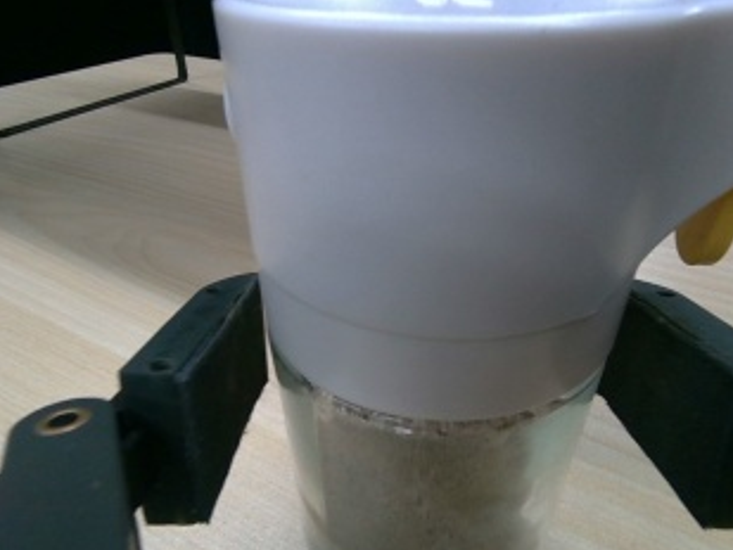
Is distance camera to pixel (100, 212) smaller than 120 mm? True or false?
False.
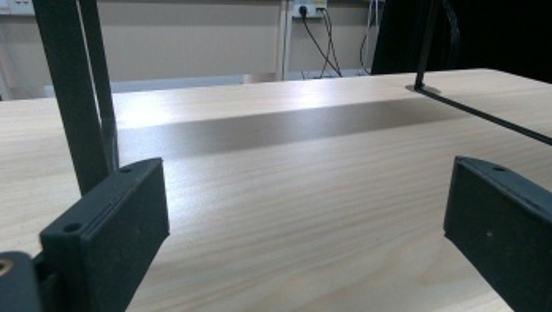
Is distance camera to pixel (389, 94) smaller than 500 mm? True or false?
True.
